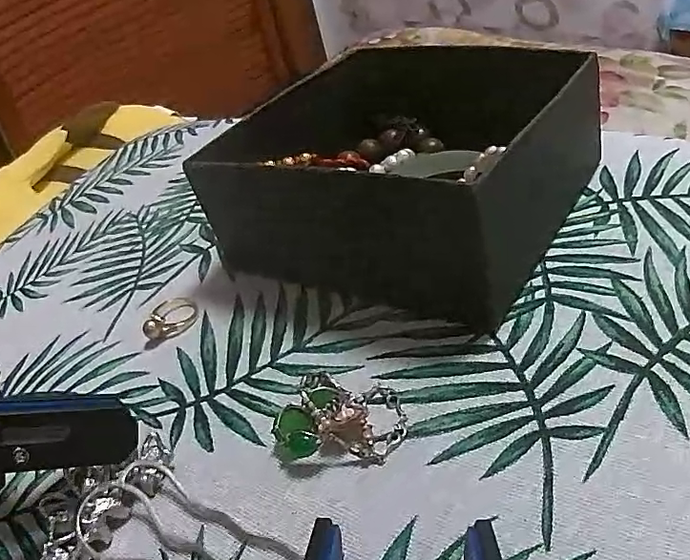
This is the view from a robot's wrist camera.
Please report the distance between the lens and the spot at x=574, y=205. Its depth is about 9.2 in.
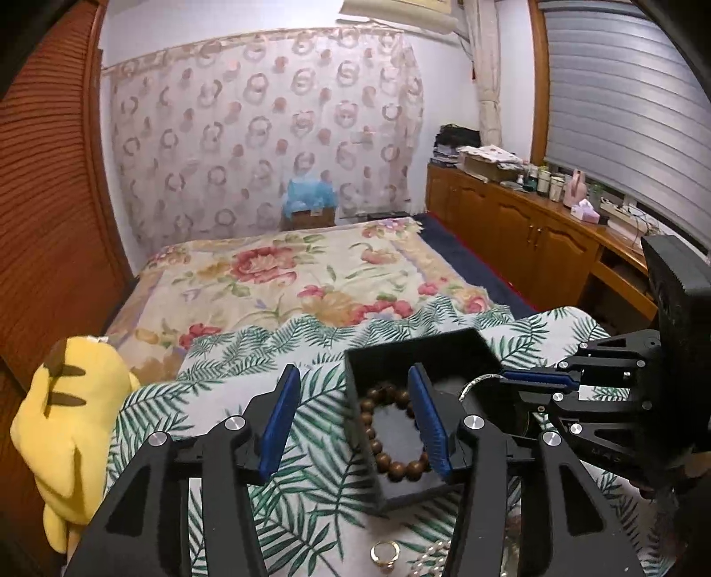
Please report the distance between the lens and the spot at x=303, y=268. Its depth is about 40.0 in.
